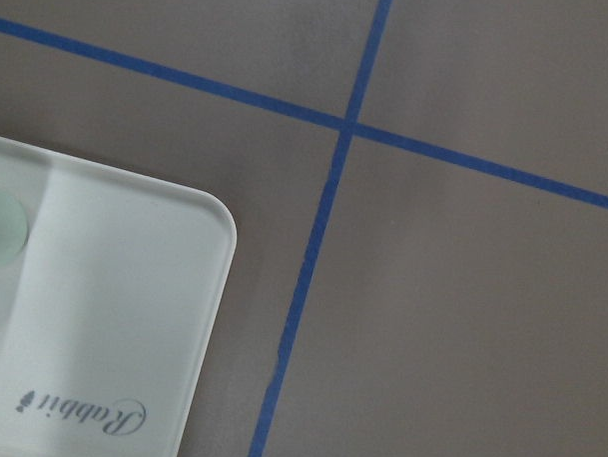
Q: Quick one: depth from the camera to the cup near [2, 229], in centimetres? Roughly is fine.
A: roughly 33 centimetres
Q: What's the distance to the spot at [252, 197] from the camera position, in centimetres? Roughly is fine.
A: roughly 35 centimetres
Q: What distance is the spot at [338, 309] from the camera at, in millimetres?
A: roughly 349 millimetres
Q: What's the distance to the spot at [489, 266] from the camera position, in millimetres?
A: roughly 359 millimetres
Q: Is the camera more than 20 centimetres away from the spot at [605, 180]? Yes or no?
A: yes
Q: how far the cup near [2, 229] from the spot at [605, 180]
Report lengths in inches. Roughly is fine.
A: roughly 18 inches
